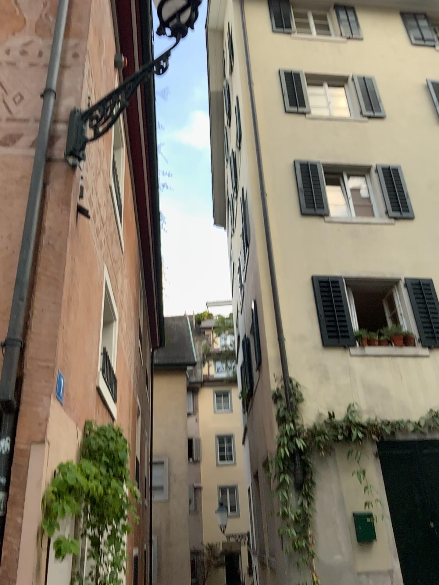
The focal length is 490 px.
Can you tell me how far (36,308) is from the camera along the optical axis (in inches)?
109

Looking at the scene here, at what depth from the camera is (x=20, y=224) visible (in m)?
3.09

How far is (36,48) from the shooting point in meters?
3.80

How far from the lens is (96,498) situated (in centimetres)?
326

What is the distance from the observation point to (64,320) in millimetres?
2992

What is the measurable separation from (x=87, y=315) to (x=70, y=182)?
3.64 feet

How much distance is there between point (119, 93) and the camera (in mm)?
3271

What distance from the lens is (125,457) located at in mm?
3986

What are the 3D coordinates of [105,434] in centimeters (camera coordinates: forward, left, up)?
(381, 89, -111)

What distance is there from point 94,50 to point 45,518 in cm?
340

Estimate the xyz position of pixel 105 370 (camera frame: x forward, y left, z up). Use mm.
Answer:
(4070, 955, -657)

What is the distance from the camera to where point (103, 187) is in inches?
163

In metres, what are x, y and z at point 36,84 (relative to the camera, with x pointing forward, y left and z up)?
(3.65, 1.37, 1.54)

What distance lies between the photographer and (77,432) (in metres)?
3.54

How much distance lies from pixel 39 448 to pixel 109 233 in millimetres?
2251
